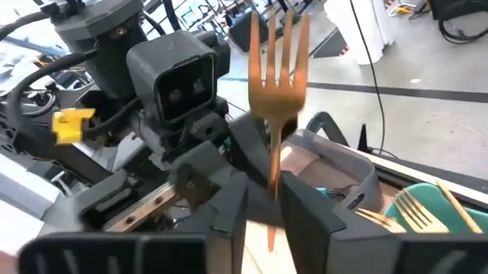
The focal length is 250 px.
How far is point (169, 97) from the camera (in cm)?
15.6
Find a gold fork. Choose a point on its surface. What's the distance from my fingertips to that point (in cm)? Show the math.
Where the fingertips would meet: pixel (266, 180), depth ≈ 10.9 cm
Gold fork: pixel (421, 220), depth ≈ 26.3 cm
Forward = object depth - fingertip depth = 26.3 - 10.9 = 15.4 cm
Right of the fingertips ≈ 18.2 cm
Down from the fingertips ≈ 7.0 cm
Straight-line distance = √(forward² + right² + down²) = √(15.4² + 18.2² + 7.0²) = 24.8 cm
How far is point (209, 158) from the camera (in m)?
0.16
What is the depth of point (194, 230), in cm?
5.8
